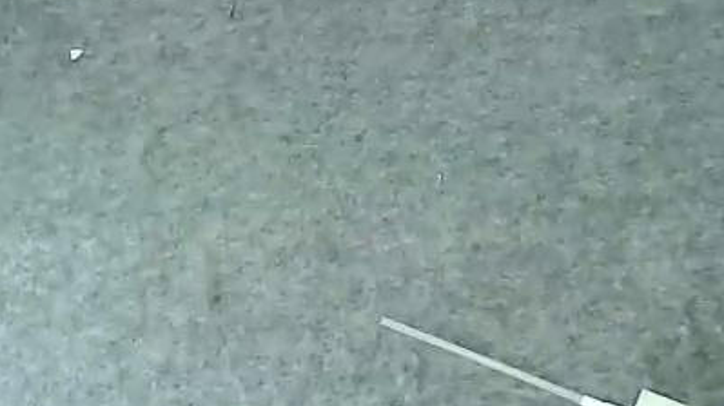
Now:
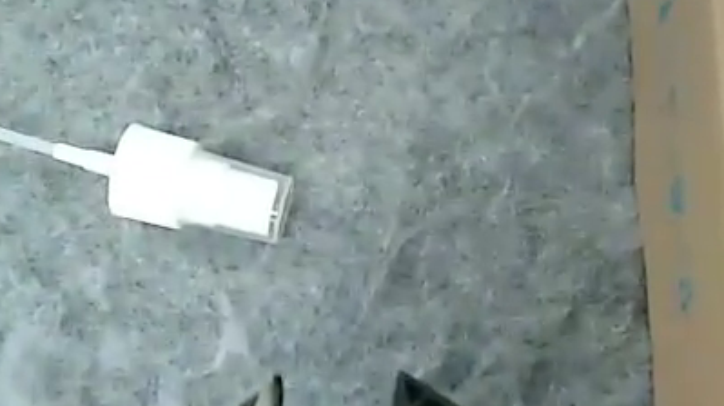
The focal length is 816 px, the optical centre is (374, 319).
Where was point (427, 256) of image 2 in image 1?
out of view
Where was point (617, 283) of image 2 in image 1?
out of view
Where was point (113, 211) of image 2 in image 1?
out of view
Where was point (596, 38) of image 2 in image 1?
out of view
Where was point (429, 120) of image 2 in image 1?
out of view
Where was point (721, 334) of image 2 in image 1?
out of view
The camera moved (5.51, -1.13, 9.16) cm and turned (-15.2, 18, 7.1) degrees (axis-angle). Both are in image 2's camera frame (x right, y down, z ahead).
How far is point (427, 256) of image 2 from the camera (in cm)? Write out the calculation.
In image 1: out of view, so can't triangulate
Depth by eye: about 19.9 cm
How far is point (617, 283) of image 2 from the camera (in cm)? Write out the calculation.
In image 1: out of view, so can't triangulate
Depth by eye: about 19.7 cm
